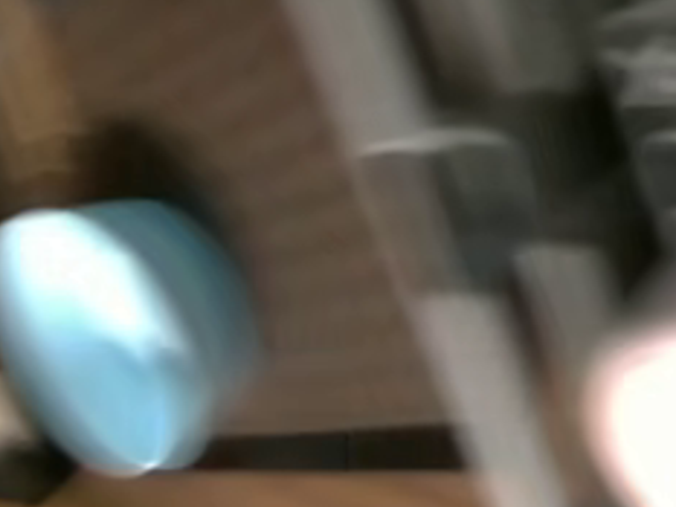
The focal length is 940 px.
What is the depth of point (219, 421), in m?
0.436
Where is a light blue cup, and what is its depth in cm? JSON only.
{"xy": [166, 320], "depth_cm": 35.6}
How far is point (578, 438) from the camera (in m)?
0.194
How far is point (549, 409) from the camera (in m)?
0.190
